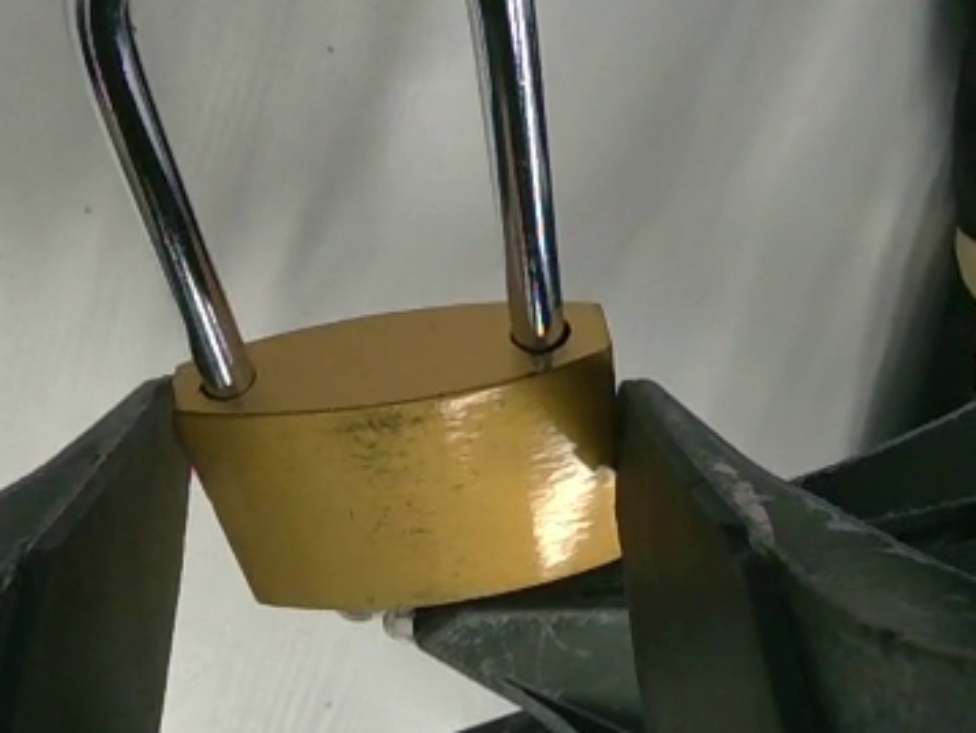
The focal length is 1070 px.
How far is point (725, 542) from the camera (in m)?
0.089
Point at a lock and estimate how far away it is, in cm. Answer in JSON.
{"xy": [392, 460], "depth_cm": 12.3}
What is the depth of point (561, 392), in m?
0.127
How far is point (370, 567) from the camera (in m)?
0.129
